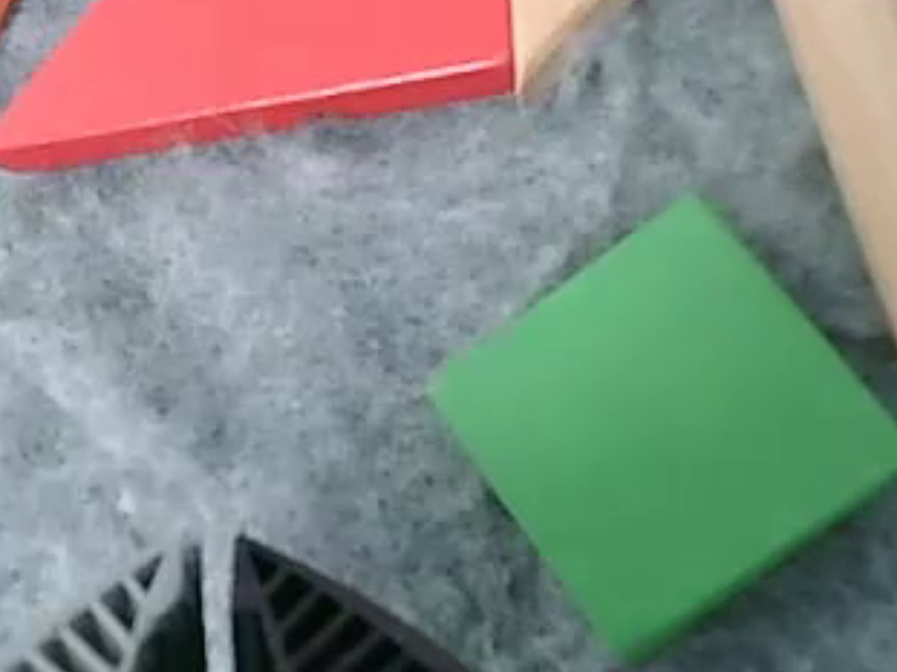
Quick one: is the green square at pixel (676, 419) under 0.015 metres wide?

no

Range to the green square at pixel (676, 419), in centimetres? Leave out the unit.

12.6

